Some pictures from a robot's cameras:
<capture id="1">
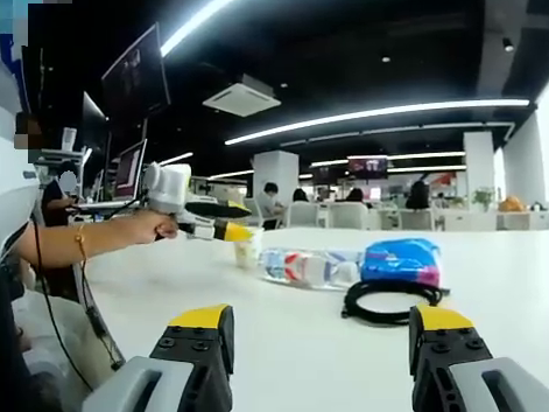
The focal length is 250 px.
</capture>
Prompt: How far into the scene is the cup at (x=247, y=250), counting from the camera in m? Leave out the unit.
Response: 0.523

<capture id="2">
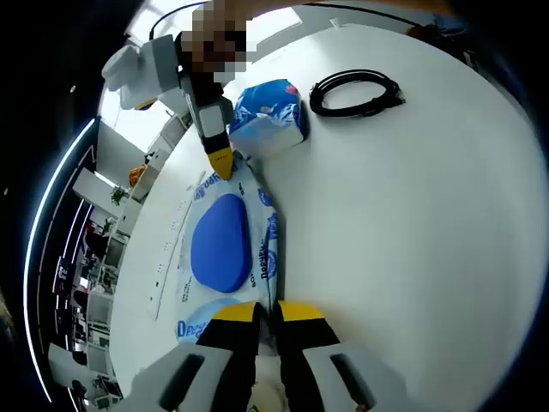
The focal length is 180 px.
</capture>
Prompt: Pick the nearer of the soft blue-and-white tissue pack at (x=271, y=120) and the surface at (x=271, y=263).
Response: surface at (x=271, y=263)

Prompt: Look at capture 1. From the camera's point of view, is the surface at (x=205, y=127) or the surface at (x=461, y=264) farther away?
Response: surface at (x=205, y=127)

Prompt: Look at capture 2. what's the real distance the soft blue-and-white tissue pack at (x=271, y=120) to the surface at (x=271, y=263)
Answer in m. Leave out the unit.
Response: 0.154

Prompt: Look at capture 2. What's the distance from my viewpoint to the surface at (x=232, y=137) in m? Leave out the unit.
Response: 0.213

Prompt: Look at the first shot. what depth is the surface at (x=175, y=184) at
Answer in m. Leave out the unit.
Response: 0.365

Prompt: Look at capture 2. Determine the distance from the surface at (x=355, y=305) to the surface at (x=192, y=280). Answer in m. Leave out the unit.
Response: 0.178

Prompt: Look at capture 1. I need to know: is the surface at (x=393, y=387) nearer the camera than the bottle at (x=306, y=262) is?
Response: Yes.

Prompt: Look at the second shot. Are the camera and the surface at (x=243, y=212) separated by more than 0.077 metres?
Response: Yes.

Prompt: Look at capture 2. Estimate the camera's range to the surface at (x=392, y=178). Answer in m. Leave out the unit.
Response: 0.121

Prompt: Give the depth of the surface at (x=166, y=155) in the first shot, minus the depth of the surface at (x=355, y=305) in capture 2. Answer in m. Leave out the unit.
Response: 5.600

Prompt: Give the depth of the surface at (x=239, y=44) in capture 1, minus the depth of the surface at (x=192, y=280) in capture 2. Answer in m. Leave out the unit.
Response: 2.475

